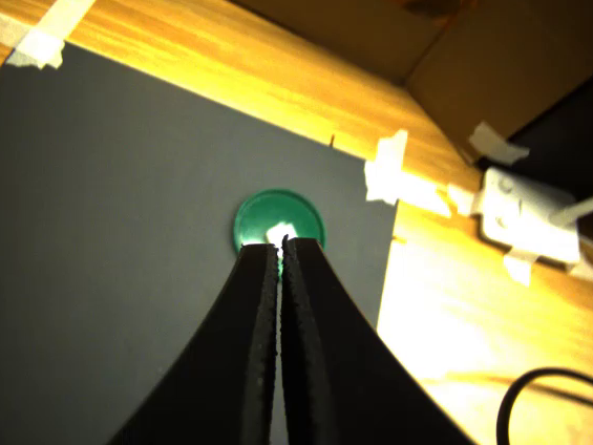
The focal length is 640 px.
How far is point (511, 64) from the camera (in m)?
0.455
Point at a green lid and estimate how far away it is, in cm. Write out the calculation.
Location: (267, 209)
Edges: (234, 221), (320, 216)
Apparent size = √((320 - 234)² + (221 - 216)²) = 86 px
True size ≈ 6.6 cm
Depth = focal length · true size / apparent size = 640 · 6.6 / 86 = 49.1 cm
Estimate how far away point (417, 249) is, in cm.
49.5
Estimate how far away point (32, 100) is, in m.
0.452
